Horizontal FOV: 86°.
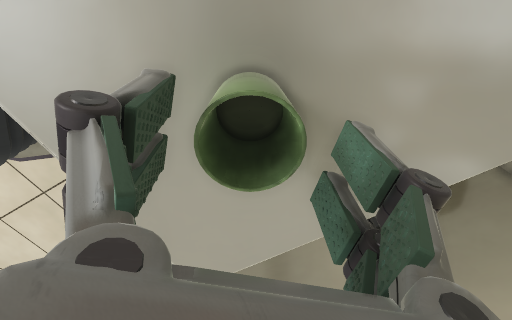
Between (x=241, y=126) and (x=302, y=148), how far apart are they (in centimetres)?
6.5

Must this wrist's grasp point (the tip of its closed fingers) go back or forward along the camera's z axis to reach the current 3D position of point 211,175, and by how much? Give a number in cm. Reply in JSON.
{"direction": "forward", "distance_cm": 2.4}

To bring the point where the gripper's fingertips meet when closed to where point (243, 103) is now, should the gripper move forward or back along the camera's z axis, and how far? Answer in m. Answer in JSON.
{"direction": "forward", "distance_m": 0.061}

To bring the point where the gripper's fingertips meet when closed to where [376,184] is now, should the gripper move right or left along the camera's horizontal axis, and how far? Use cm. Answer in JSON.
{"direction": "right", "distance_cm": 4.6}

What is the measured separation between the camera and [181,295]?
0.109ft

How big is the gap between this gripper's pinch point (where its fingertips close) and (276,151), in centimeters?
5.3

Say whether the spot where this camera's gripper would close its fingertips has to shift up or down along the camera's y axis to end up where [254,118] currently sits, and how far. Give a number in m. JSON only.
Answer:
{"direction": "up", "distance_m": 0.028}

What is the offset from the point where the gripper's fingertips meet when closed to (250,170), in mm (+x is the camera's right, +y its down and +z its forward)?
(-2, 9, 44)

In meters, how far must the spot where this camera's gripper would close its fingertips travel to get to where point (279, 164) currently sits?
0.042

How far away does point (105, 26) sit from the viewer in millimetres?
168

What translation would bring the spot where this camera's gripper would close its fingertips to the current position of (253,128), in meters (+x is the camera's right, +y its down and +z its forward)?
(0.000, -0.021, 0.070)

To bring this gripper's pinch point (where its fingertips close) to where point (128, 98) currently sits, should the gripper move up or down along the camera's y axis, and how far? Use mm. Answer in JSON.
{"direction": "up", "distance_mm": 18}

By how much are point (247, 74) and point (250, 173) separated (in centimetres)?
6.2

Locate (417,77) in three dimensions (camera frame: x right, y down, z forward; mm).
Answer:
(111, -57, 189)

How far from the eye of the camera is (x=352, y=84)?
7.48 inches

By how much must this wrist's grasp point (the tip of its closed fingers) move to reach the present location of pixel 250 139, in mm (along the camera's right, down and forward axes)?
(-2, -13, 74)

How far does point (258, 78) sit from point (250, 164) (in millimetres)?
54

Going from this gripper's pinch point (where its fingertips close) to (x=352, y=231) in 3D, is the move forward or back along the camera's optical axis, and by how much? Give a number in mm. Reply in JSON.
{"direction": "back", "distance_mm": 20}

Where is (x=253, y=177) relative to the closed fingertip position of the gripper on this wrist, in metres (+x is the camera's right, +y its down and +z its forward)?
(0.000, 0.013, 0.038)

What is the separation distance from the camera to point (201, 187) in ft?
0.755
